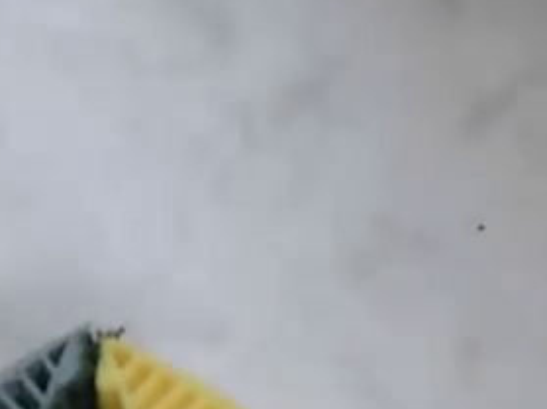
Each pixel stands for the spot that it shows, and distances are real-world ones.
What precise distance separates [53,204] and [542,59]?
3.68 inches

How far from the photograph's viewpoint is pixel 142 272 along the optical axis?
0.162 metres

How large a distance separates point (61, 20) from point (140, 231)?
49mm

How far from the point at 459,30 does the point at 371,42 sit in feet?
0.052

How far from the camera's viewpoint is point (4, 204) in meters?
0.167

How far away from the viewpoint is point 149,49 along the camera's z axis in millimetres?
174

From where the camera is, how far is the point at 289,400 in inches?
6.09

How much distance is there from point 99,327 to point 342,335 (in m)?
0.044

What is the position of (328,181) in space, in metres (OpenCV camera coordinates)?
(0.010, -0.004, 0.164)

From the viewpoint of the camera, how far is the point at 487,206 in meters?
0.161

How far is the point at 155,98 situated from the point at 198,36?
0.015 metres

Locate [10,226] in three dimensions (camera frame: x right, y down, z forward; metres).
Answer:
(-0.051, 0.004, 0.166)

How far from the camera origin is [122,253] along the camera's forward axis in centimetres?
16.3

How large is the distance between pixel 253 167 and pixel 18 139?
0.047 metres

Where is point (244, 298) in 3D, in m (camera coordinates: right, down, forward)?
(-0.005, 0.017, 0.160)

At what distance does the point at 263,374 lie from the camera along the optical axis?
15.6 centimetres

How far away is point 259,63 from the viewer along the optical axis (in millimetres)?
171

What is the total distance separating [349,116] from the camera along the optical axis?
16.7cm
